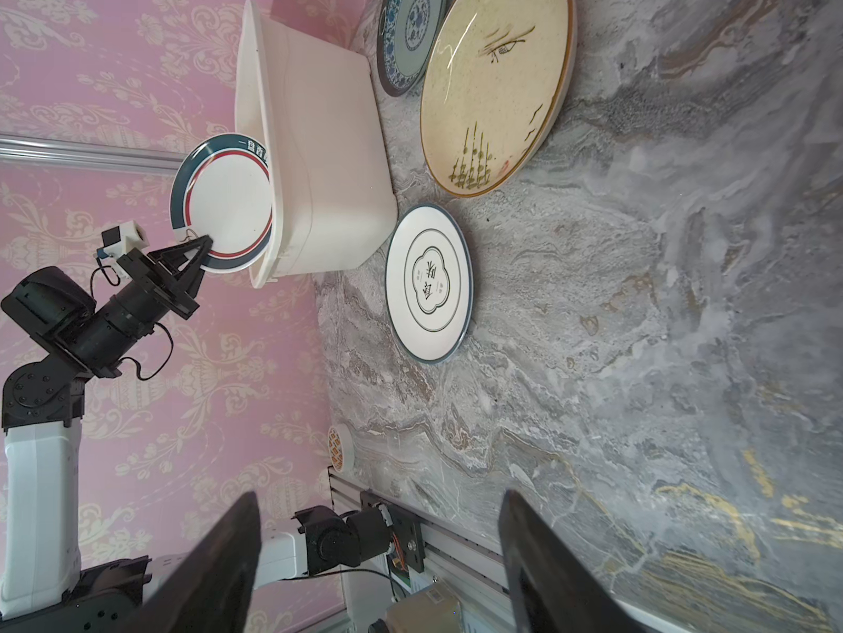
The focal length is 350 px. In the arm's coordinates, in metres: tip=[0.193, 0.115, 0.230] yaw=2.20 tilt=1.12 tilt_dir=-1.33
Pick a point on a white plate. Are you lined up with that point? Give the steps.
White plate: pixel (428, 271)
Spot straight below the gripper: (735, 386)
Offset right in the image: about -0.288 m
Offset up in the image: about 0.056 m
Image right, in the arm's axes = (cos(yaw), sin(yaw)) = (cos(2.20), sin(2.20)) = (-0.589, 0.808)
Image up, in the arm's axes = (-sin(yaw), cos(yaw)) = (-0.808, -0.589)
Move = offset right * image right + offset up * image up = -0.288 * (-0.589, 0.808) + 0.056 * (-0.808, -0.589) = (0.124, -0.266) m
New position = tip + move = (0.193, 0.115) + (0.124, -0.266) = (0.317, -0.151) m
Distance to move = sqrt(0.124^2 + (-0.266)^2) = 0.293 m
Lined up (within 0.02 m)? 0.293 >= 0.02, so no
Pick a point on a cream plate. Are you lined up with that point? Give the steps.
Cream plate: pixel (502, 58)
Spot straight below the gripper: (735, 386)
Offset right in the image: about -0.175 m
Offset up in the image: about 0.236 m
Image right, in the arm's axes = (cos(yaw), sin(yaw)) = (cos(2.20), sin(2.20)) = (-0.589, 0.808)
Image up, in the arm's axes = (-sin(yaw), cos(yaw)) = (-0.808, -0.589)
Move = offset right * image right + offset up * image up = -0.175 * (-0.589, 0.808) + 0.236 * (-0.808, -0.589) = (-0.088, -0.280) m
New position = tip + move = (0.193, 0.115) + (-0.088, -0.280) = (0.105, -0.165) m
Distance to move = sqrt((-0.088)^2 + (-0.280)^2) = 0.294 m
Lined up (within 0.02 m)? 0.294 >= 0.02, so no
